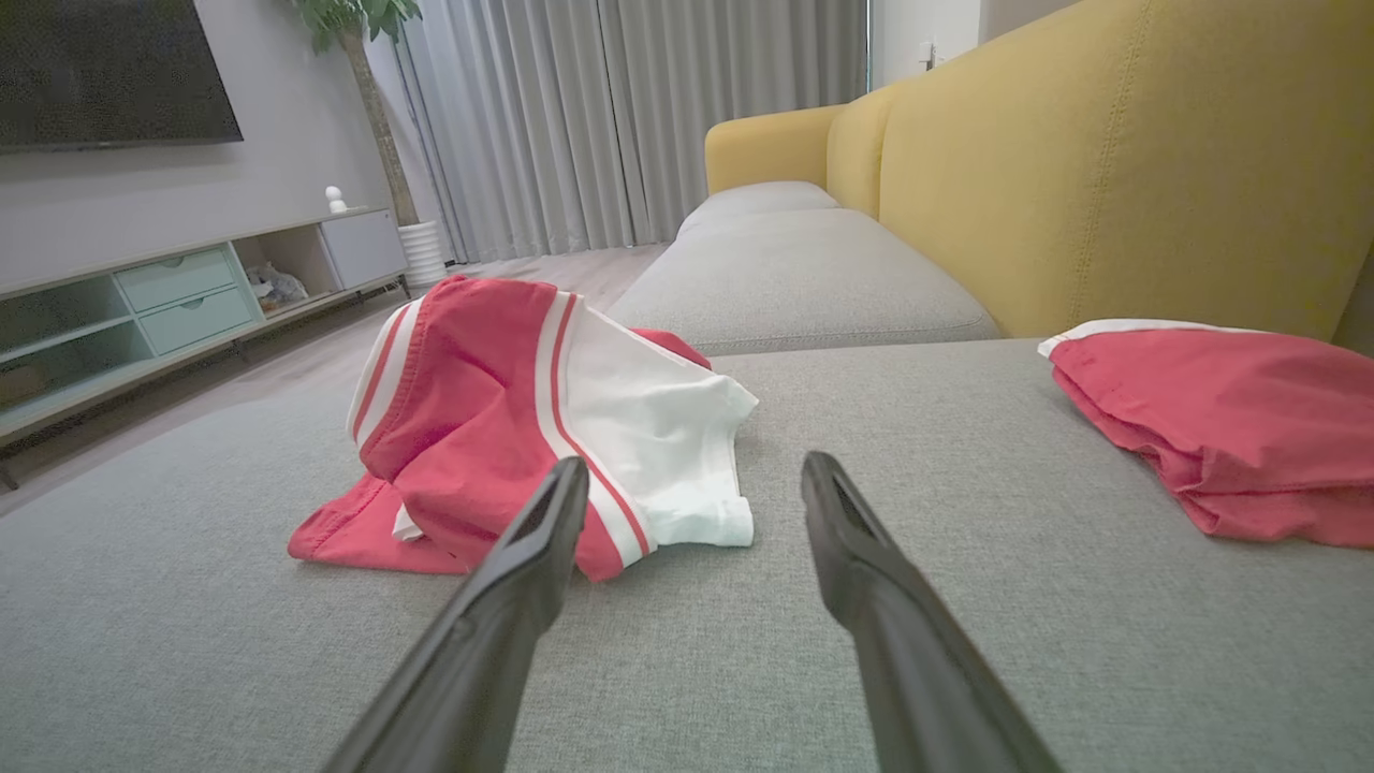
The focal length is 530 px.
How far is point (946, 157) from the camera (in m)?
0.912
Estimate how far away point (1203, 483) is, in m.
0.229
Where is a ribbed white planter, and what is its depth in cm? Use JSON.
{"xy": [422, 243], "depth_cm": 313.6}
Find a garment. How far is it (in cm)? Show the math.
Location: (508, 384)
Endpoints: (348, 418), (732, 441)
Apparent size = sqrt((732 - 348)^2 + (441 - 418)^2) = 385 px
True size: about 20.2 cm
Depth = focal length * true size / apparent size = 530 * 20.2 / 385 = 27.8 cm
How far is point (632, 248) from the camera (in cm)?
359.4
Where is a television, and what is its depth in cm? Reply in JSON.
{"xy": [112, 84], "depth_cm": 176.7}
